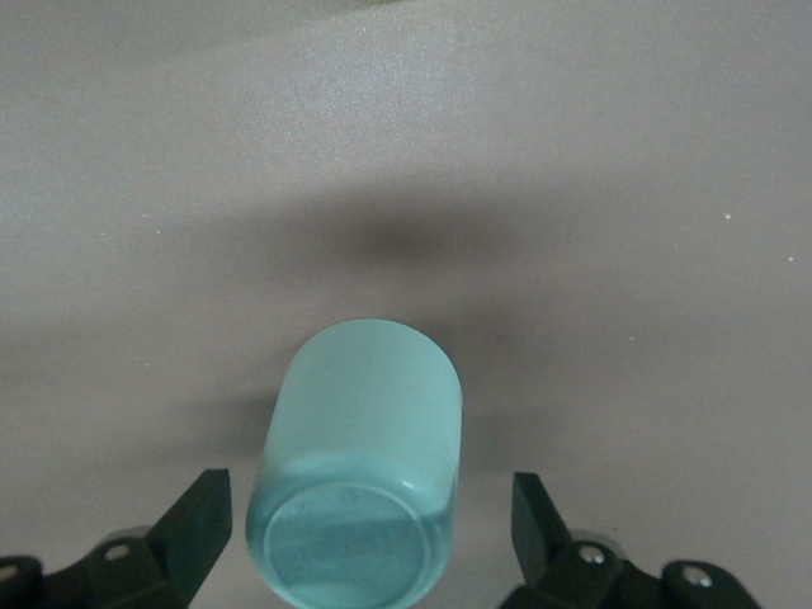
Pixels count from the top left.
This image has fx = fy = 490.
How far off are the gripper fingertips from the cup at (363, 445)?
0.042m

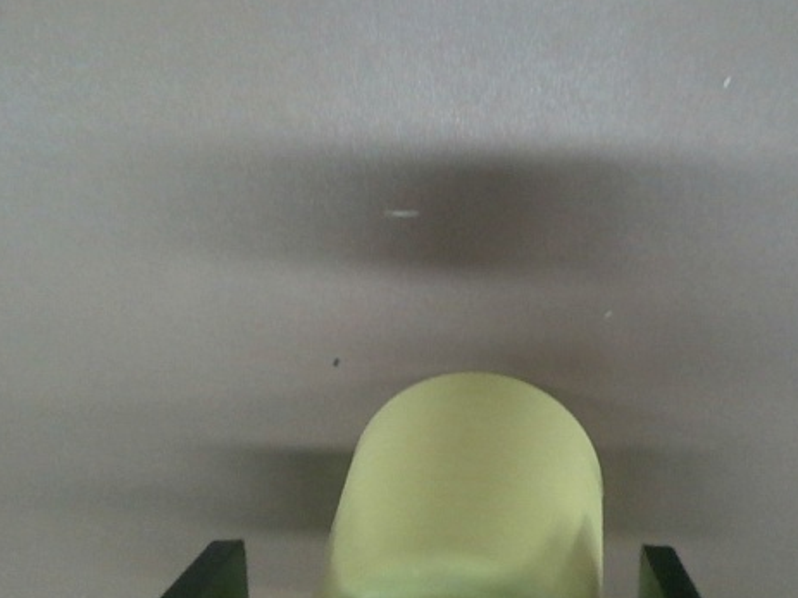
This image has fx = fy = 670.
How far off are the gripper fingertips from the yellow cup at (464, 557)?
0.048m

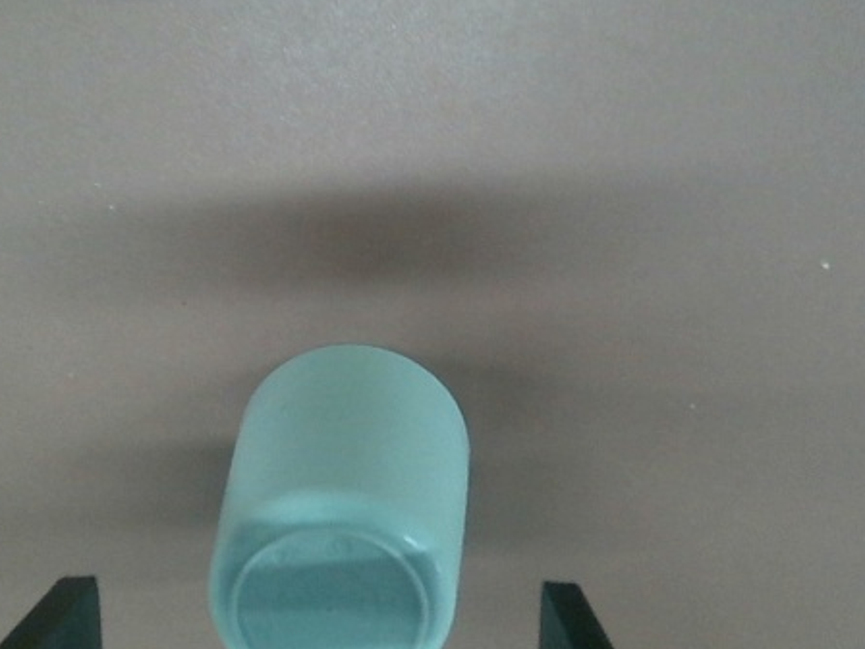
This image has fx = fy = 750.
How far off are the gripper fingertips from the cup at (334, 549)?
0.012m

